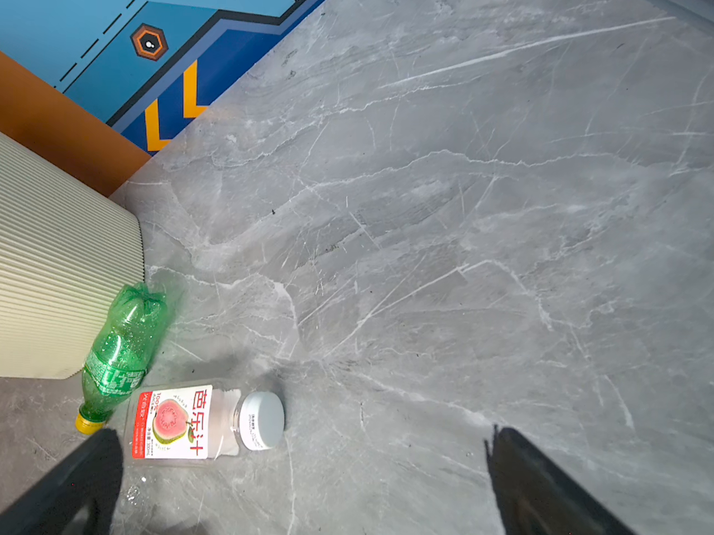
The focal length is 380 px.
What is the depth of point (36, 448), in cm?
49.0
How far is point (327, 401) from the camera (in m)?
0.309
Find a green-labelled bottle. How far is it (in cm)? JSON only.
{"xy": [132, 332], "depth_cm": 39.2}
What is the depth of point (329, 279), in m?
0.351
